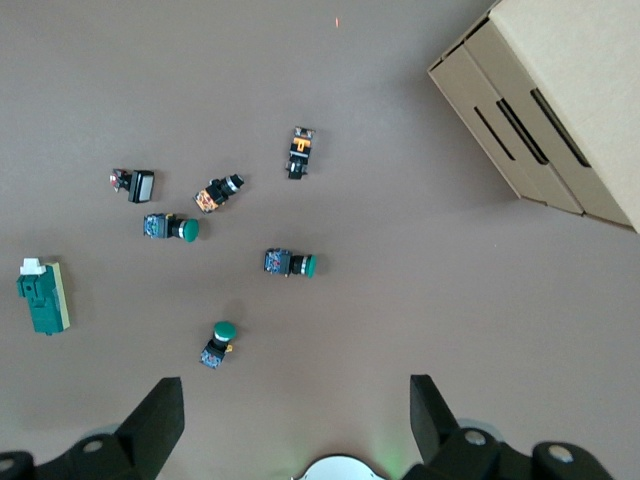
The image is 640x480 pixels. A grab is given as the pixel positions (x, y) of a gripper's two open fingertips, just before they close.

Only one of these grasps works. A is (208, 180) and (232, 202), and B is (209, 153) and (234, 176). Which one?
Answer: A

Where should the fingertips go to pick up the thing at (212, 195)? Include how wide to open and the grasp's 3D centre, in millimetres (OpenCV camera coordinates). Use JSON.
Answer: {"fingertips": [[210, 177], [233, 203]], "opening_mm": 55, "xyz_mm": [-158, -81, 610]}

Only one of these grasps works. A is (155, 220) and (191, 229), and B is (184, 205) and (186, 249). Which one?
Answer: B

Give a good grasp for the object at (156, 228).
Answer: [[173, 241], [174, 208]]

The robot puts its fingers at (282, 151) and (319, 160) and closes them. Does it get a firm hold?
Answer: Yes

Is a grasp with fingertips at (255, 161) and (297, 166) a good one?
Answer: No

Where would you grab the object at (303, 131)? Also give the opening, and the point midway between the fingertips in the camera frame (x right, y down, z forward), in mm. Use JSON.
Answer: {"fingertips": [[285, 151], [316, 158]], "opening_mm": 49, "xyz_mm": [-32, -132, 589]}

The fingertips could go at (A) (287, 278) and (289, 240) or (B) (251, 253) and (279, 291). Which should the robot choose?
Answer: A

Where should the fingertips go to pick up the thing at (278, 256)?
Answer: [[288, 276], [293, 243]]

